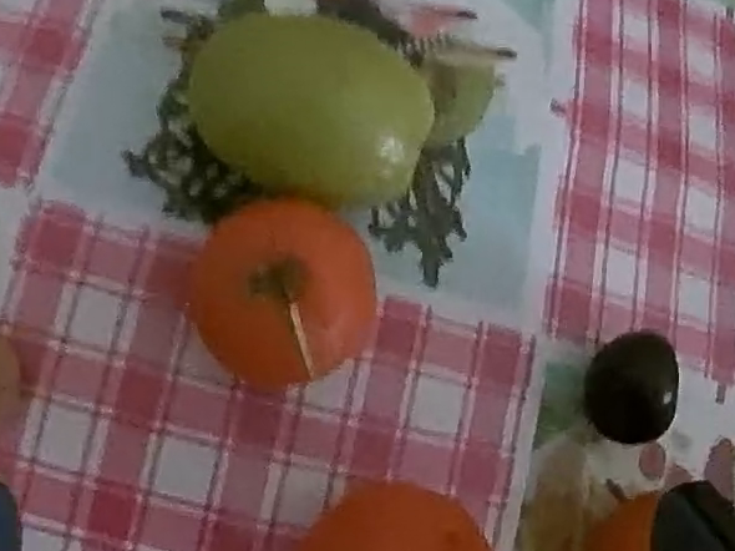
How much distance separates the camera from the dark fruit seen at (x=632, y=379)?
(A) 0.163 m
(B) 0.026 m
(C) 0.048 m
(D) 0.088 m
A
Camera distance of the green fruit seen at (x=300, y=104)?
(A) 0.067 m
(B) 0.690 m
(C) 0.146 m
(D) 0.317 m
C
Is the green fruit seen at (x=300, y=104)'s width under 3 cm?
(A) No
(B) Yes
A
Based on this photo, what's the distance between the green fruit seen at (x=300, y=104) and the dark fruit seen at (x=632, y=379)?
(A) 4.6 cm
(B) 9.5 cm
B
